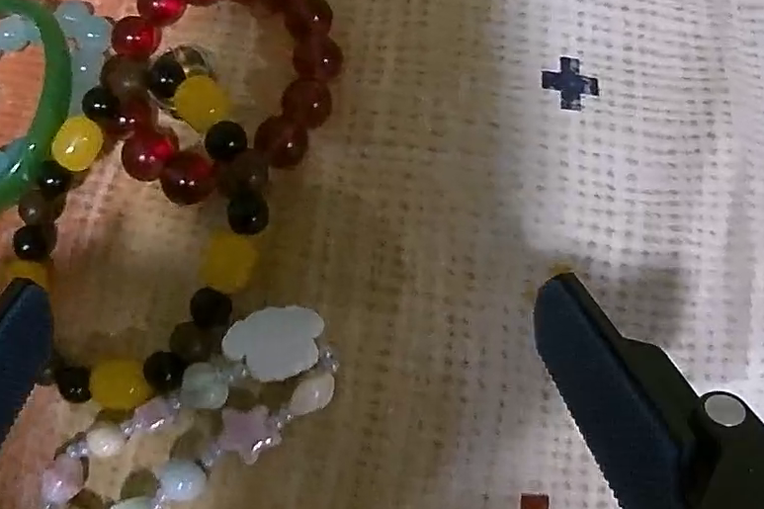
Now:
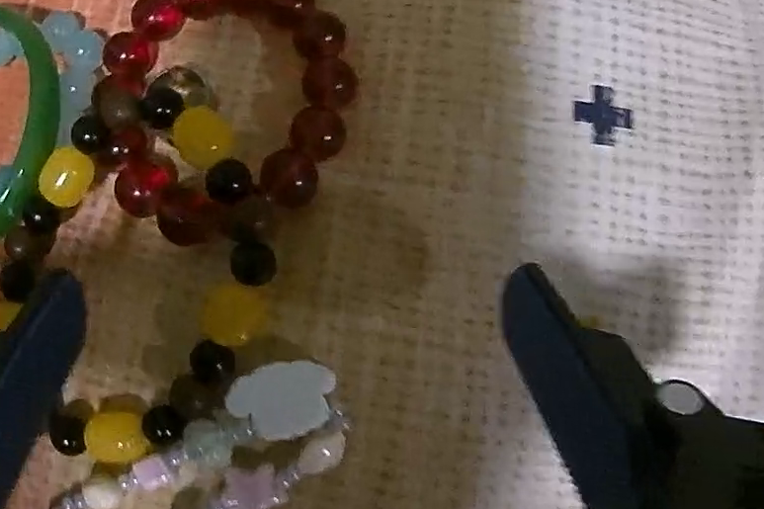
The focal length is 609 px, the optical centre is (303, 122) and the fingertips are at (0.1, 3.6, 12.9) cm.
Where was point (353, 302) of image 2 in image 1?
[341, 252]
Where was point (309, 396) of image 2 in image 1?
[300, 340]
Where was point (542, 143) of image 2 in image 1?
[513, 109]
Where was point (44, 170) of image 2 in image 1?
[57, 138]
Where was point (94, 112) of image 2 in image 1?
[103, 85]
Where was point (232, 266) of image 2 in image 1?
[229, 219]
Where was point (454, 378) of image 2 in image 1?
[436, 323]
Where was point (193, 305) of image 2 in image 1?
[192, 257]
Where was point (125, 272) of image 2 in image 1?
[130, 230]
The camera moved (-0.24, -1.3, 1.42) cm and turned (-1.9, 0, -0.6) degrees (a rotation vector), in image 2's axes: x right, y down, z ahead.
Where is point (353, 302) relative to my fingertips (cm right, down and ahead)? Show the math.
In image 1: (341, 252)
Lens distortion: small
Corrected for the turn = (341, 252) rotated by (1.9, 0, 0.6) degrees = (340, 231)
Disparity in y = 231 - 302 = -71 px
Pixels from centre = 231 - 122 = 109 px
Depth = (focal length · move down - pixels from centre · move ahead) / disparity = (609 · (-1.3) - 109 · 1.42) / (-71) = (-791.7 - 154.78) / (-71) = -946.48 / (-71) = 13.3 cm
Right of the camera = (x - centre x) · depth / focal length = (353 - 303) · 13.3 / 609 = 1.1 cm
Down from the camera = (y - centre y) · depth / focal length = (302 - 122) · 13.3 / 609 = 3.9 cm
From the fingertips = (right, down, depth) - fingertips = (1.1, 3.9, 13.3) - (0.1, 3.6, 12.9) = (1.0, 0.3, 0.4) cm
Between the fingers? yes
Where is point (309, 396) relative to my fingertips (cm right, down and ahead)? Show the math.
In image 1: (300, 340)
Lens distortion: too large to triangulate
Depth ≈ 11.9 cm
Right of the camera ≈ 0.1 cm
Down from the camera ≈ 5.8 cm
From the fingertips = (right, down, depth) - fingertips = (0.1, 5.8, 11.9) - (0.1, 3.6, 12.9) = (0.0, 2.2, -1.0) cm
Between the fingers? maybe
